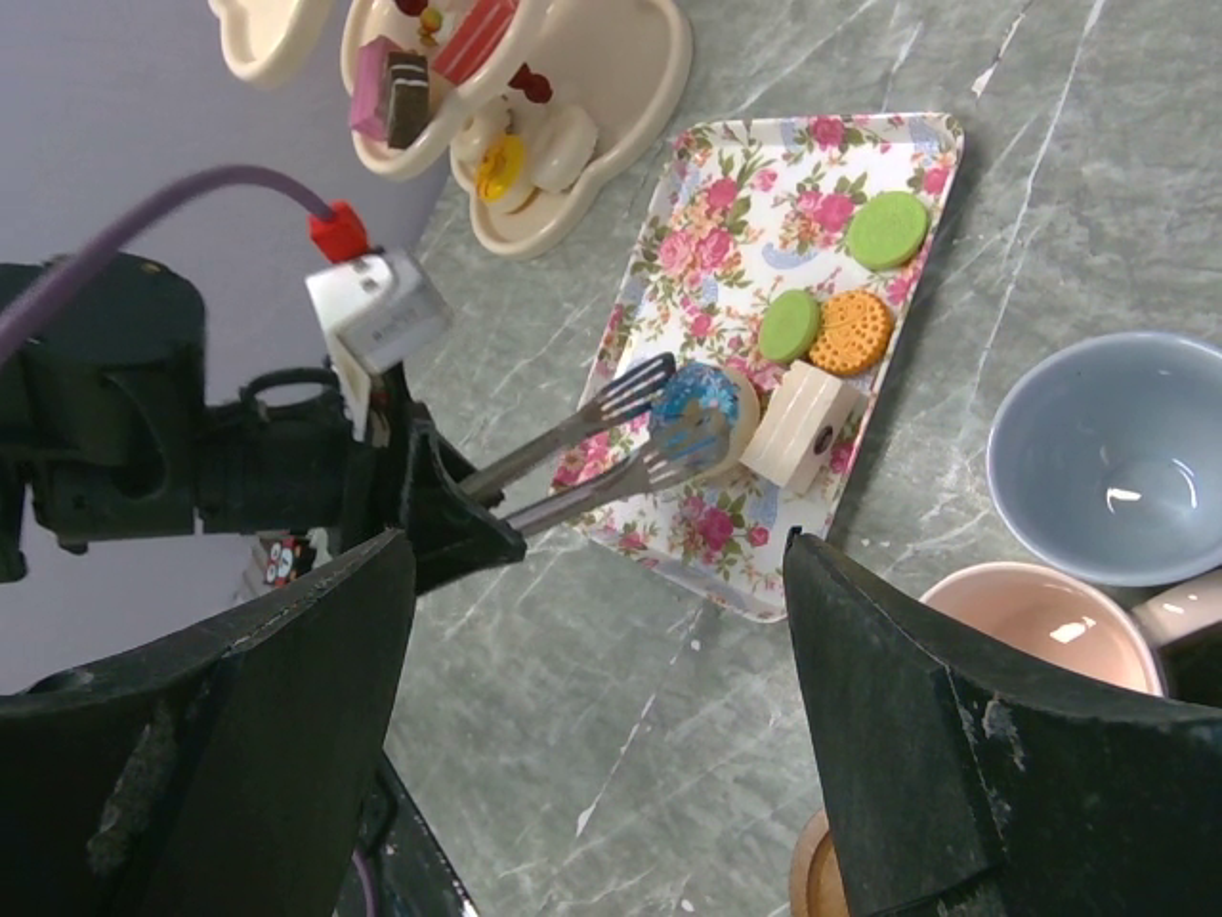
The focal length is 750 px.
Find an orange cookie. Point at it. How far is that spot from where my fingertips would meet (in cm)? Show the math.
Where the fingertips would meet: at (598, 547), depth ~ 14.9 cm
Orange cookie: at (854, 333), depth ~ 41.2 cm
Forward = object depth - fingertip depth = 41.2 - 14.9 = 26.3 cm
Right of the fingertips ~ 13.1 cm
Down from the fingertips ~ -8.5 cm
Straight-line distance = sqrt(forward**2 + right**2 + down**2) = sqrt(26.3**2 + 13.1**2 + (-8.5)**2) = 30.6 cm
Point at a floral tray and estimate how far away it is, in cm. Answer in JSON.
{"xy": [757, 199], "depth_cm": 49.1}
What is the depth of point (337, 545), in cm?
33.8
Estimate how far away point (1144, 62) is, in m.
0.358
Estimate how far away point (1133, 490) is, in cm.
30.4
